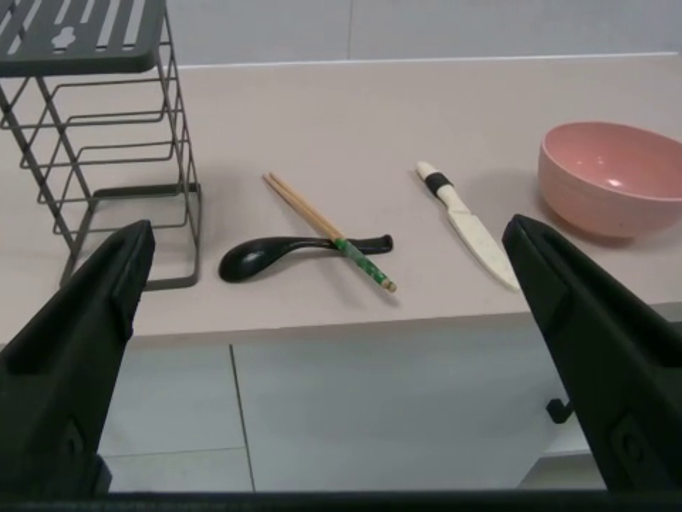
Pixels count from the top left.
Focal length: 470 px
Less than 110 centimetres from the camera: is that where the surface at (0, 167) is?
Yes.
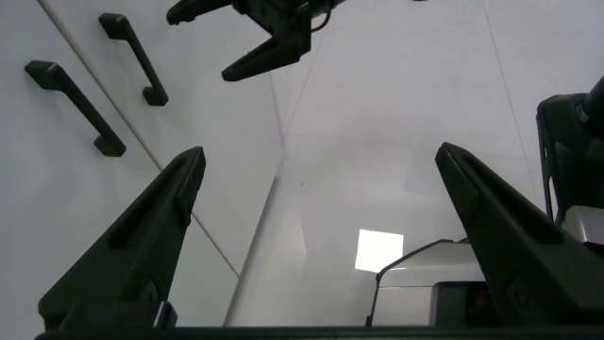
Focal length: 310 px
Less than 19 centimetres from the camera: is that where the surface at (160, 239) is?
Yes.
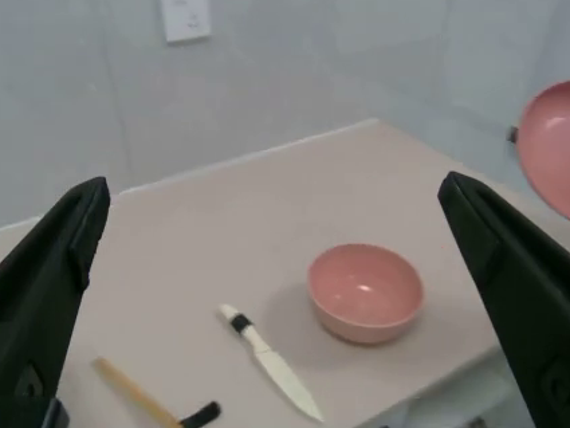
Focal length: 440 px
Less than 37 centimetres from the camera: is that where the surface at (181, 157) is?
No.
